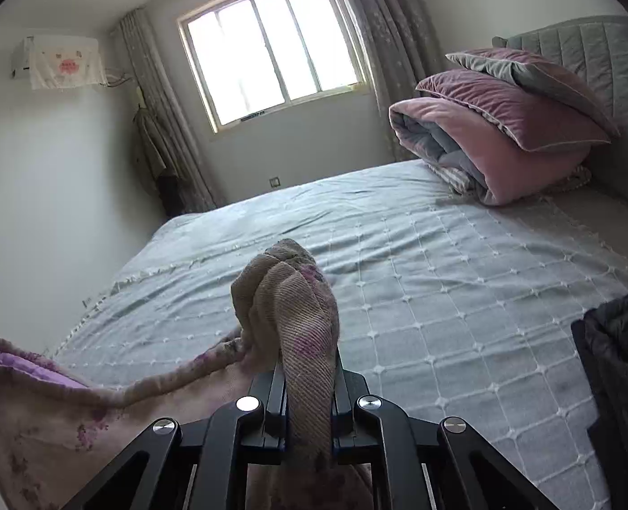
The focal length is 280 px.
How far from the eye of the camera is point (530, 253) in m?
0.450

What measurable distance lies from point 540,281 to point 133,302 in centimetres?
108.0

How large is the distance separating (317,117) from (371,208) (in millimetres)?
1696

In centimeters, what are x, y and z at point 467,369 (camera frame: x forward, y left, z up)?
(30.7, -20.7, -14.9)

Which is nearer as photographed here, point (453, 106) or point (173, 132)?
point (453, 106)

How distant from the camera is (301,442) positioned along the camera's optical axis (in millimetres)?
74

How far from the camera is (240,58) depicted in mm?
2038

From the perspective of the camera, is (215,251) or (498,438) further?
(215,251)

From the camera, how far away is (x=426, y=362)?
0.344 metres

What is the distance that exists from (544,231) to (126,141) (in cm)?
277.3

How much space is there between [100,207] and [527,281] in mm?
2330

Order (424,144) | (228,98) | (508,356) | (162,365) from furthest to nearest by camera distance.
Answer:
1. (228,98)
2. (424,144)
3. (162,365)
4. (508,356)

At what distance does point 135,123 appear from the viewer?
1.864 meters

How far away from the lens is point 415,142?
3.302ft

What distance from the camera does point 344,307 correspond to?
498mm

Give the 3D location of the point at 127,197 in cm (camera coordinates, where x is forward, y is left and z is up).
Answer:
(188.0, 152.9, 50.7)

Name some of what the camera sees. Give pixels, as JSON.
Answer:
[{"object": "window", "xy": [268, 49]}, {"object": "dark jacket", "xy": [627, 368]}]

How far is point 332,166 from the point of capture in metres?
2.393
